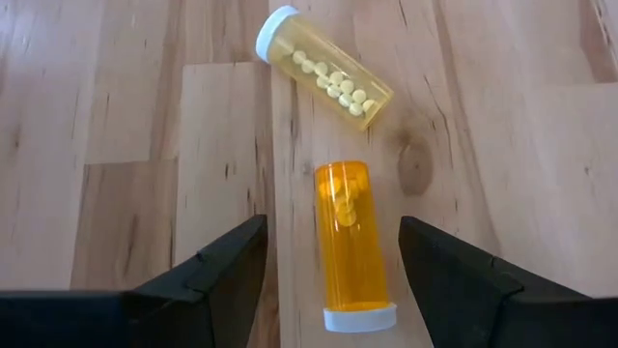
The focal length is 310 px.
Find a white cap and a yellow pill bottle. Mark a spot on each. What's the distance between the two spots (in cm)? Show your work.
White cap: at (377, 319), depth ≈ 11.1 cm
Yellow pill bottle: at (359, 310), depth ≈ 11.3 cm
Difference across the image ≈ 0.6 cm
Depth difference = 11.3 − 11.1 = 0.2 cm
Total distance = √(difference across the image² + depth difference²) = √(0.6² + 0.2²) = 0.6 cm
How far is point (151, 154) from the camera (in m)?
0.147
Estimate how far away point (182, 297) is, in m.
0.055
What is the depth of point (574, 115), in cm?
15.5
